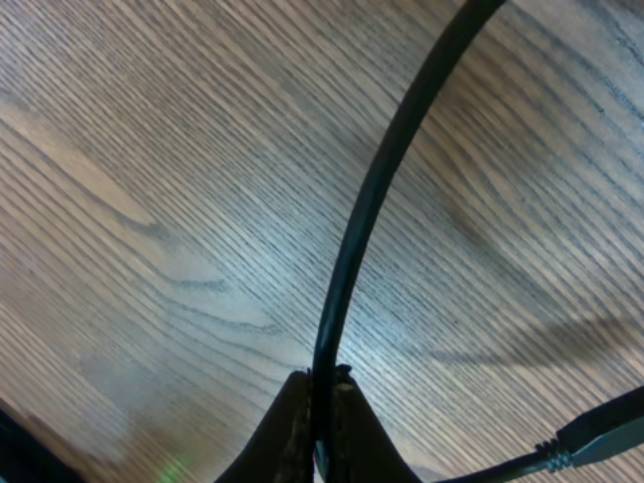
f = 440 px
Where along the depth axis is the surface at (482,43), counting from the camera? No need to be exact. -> Around 13 cm.
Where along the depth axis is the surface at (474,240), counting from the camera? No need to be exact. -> Around 16 cm.
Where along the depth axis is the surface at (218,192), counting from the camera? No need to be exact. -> Around 18 cm.
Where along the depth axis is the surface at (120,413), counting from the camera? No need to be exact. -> Around 25 cm.
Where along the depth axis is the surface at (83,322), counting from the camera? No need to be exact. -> Around 23 cm.
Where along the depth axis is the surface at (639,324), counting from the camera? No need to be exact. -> Around 15 cm.
